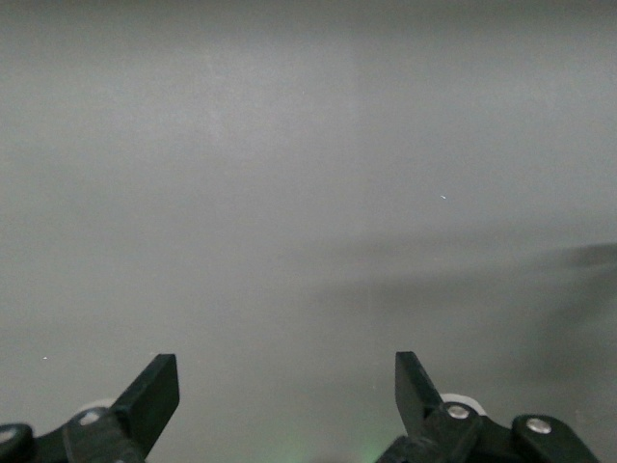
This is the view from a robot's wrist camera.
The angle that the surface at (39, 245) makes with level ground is 0 degrees.
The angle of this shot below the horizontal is 79 degrees.
